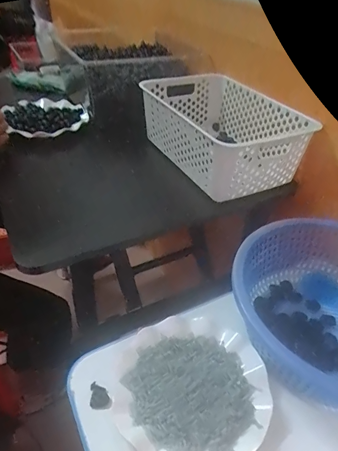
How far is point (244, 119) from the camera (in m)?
0.610
